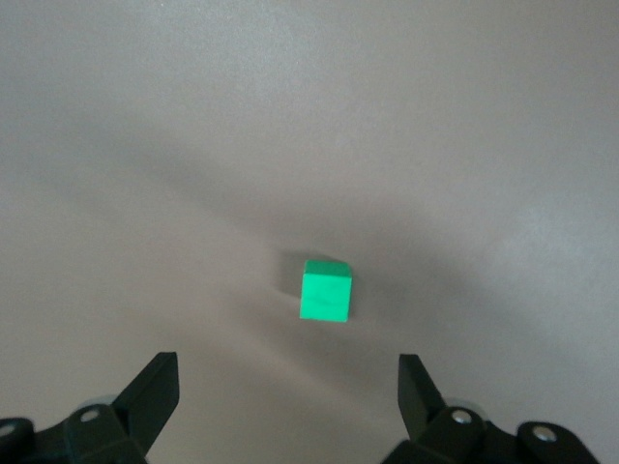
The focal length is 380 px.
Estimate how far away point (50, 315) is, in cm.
29.2
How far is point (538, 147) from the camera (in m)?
0.25
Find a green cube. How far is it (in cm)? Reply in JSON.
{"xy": [325, 292], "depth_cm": 25.6}
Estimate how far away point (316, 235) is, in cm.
26.7
